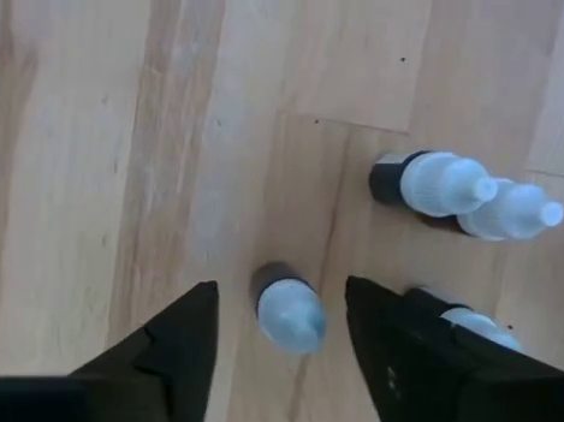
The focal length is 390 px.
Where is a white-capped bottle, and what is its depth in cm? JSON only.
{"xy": [522, 212], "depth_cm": 9.5}
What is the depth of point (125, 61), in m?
0.127
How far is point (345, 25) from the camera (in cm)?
13.0
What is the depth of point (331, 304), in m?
0.141
